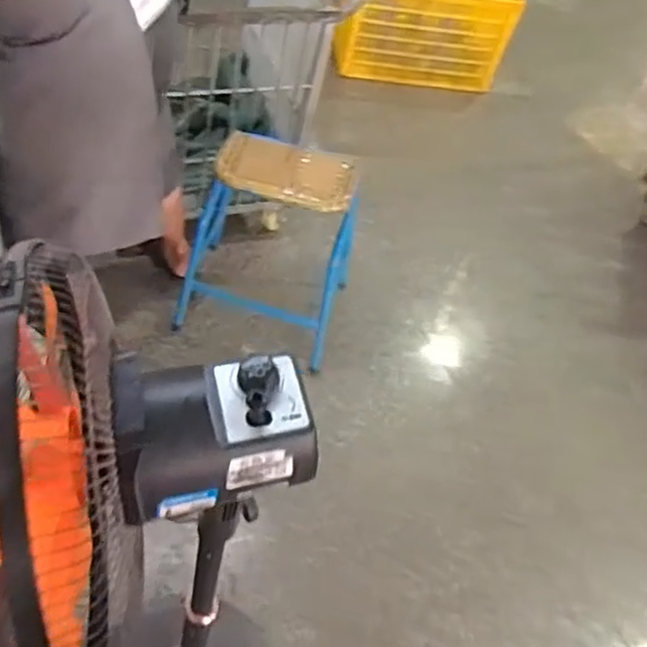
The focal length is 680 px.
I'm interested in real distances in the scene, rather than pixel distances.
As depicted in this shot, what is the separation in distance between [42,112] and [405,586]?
117.6 centimetres

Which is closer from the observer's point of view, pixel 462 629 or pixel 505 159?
pixel 462 629

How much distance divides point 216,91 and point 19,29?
0.724 metres

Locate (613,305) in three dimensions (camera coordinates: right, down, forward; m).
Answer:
(0.884, -0.065, 2.175)

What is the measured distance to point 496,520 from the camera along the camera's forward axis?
1629 millimetres

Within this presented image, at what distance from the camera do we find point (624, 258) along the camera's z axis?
88.29 inches

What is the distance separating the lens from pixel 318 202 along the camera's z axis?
144.6 cm

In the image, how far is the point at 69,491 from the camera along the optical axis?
1.639 feet

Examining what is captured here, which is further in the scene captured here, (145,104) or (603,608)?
(603,608)

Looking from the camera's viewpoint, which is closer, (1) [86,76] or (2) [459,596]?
(1) [86,76]

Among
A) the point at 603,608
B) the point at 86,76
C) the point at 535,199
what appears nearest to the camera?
the point at 86,76

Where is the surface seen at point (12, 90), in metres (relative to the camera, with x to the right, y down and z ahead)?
(-0.495, -0.370, 1.018)

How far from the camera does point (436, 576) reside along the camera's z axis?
152.1 centimetres

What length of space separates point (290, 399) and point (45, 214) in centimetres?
84.4

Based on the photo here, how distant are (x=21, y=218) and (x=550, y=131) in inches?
81.72

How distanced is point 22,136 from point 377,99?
1.972 m

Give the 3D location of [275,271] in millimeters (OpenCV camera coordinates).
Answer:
(-143, -156, 1983)

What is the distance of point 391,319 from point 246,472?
4.700 ft

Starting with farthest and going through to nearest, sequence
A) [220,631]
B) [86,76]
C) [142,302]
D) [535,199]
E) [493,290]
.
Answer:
[535,199], [493,290], [142,302], [220,631], [86,76]

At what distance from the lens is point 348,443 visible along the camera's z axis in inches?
66.35

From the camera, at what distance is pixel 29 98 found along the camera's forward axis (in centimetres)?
104.1

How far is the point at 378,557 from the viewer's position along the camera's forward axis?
5.032 feet

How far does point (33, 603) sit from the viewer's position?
0.376 metres
